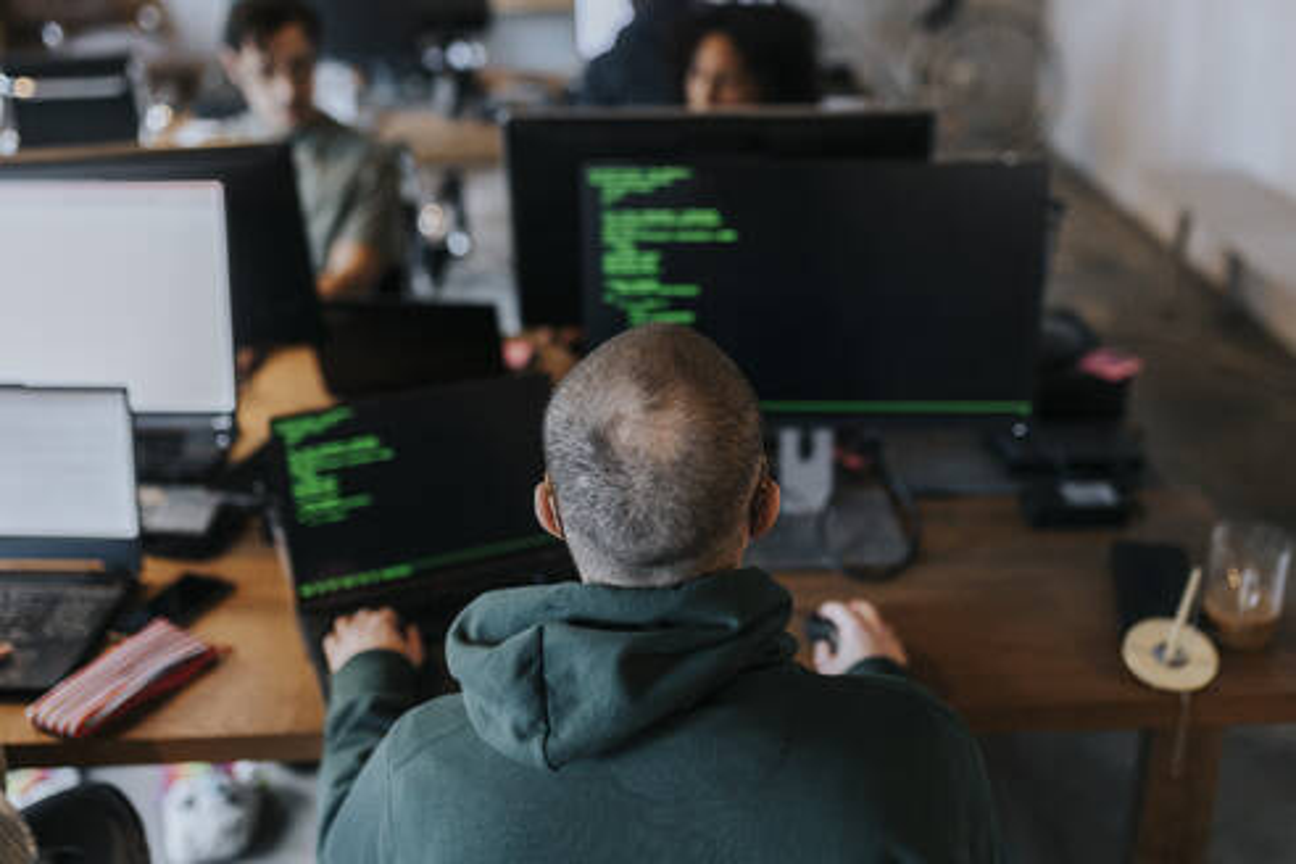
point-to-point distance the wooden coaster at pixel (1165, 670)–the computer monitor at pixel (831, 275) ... 0.6 m
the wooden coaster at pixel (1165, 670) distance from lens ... 1.9 m
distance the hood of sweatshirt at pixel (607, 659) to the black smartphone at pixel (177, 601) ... 0.7 m
